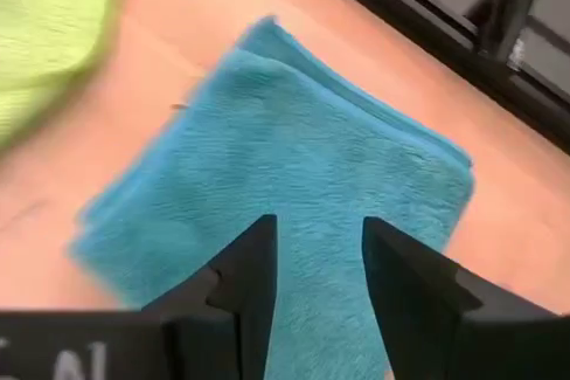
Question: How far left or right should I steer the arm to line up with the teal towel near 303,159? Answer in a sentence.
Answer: To be in line with the teal towel near 303,159, the fingertips should slide 0.004 m left.

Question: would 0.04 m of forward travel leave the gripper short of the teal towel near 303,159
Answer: yes

